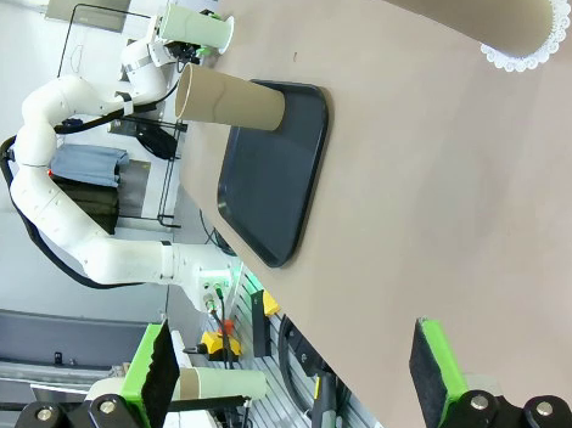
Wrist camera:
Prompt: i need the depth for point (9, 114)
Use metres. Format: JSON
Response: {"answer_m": 3.534}

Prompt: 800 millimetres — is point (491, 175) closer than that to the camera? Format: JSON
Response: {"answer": true}

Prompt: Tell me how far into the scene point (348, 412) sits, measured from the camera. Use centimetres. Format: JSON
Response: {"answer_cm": 67.8}

